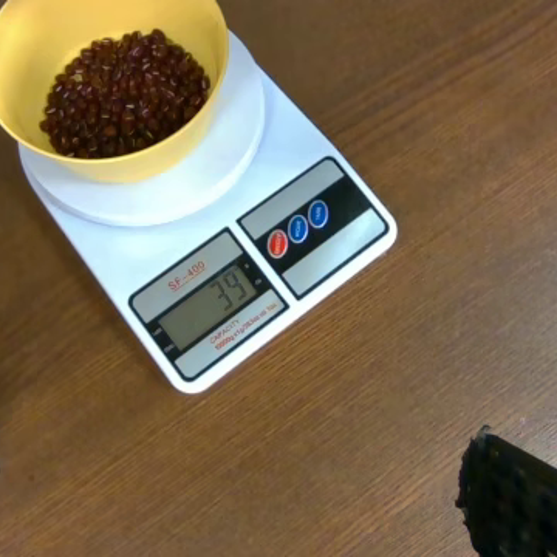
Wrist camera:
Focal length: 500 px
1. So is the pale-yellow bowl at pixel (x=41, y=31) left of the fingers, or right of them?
left
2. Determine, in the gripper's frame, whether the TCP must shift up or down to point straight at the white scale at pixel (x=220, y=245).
down
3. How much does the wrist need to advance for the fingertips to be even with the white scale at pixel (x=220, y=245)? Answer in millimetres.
185 millimetres
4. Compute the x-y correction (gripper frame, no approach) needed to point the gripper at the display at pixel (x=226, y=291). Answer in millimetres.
left 5 millimetres and down 53 millimetres
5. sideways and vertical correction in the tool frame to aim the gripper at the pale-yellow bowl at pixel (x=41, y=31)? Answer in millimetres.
left 103 millimetres and up 74 millimetres
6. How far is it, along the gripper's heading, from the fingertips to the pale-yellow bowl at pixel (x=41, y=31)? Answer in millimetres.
225 millimetres
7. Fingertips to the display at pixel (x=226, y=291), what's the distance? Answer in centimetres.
18 centimetres
